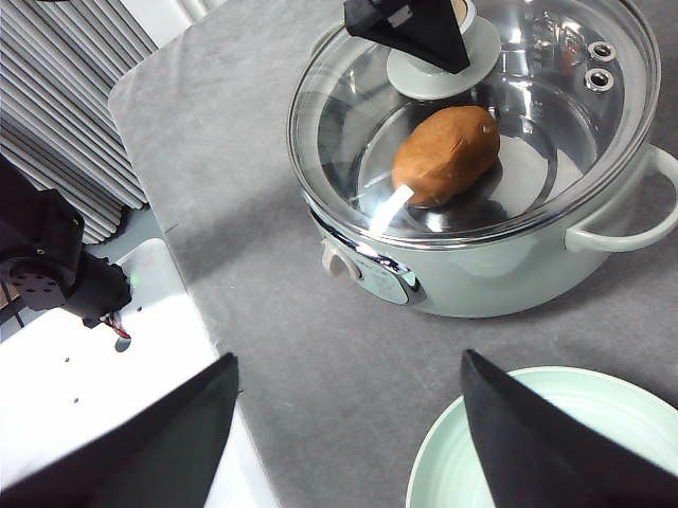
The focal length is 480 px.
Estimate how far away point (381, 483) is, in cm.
35.6
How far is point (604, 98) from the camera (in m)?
0.32
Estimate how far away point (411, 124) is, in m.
0.44
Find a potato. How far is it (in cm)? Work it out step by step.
Location: (447, 155)
Edges: (410, 187), (489, 113)
Size in the image = √((489 − 410)² + (187 − 113)²) = 108 px
Actual size ≈ 8.1 cm
Depth = focal length × actual size / size in the image = 480 × 8.1 / 108 = 36.0 cm
